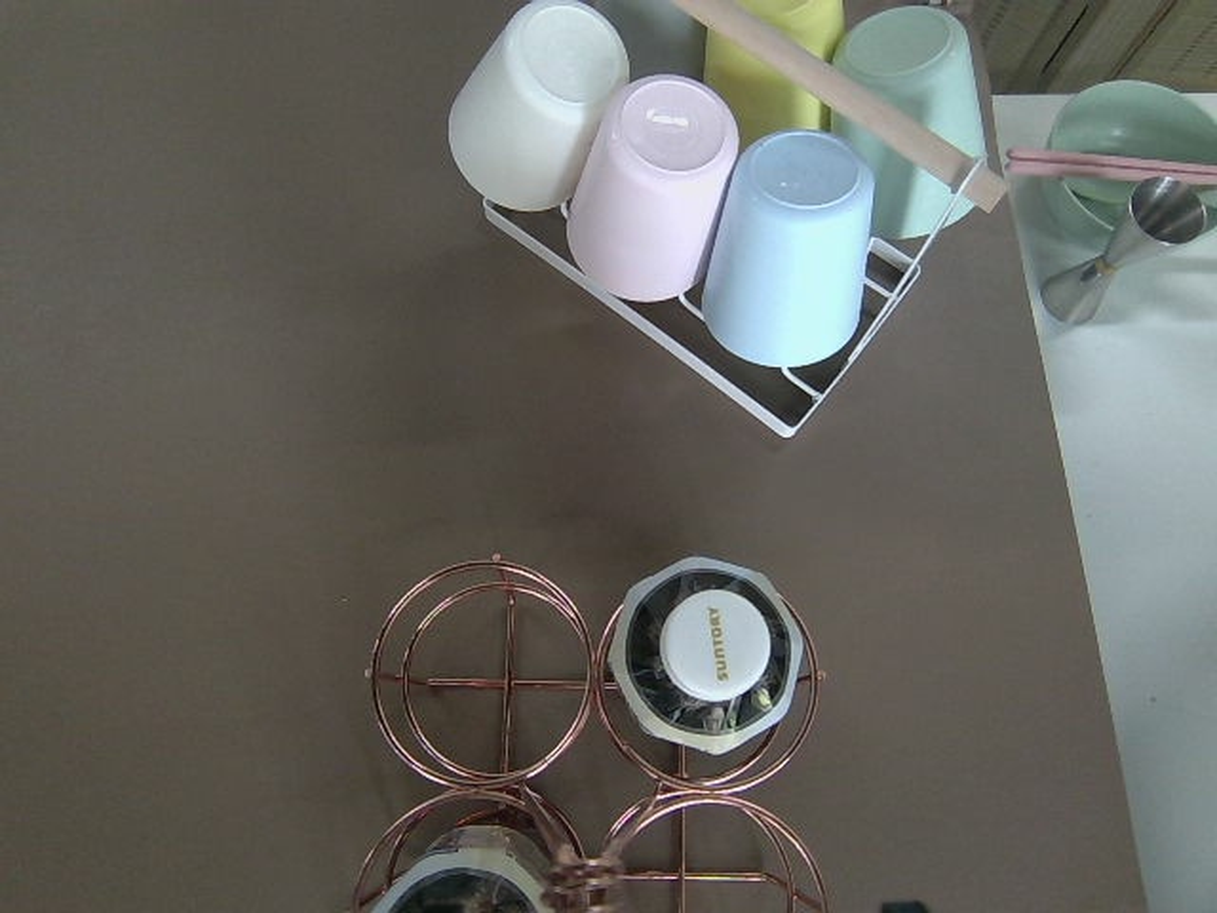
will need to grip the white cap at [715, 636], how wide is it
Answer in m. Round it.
0.04

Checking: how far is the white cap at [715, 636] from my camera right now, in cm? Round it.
35

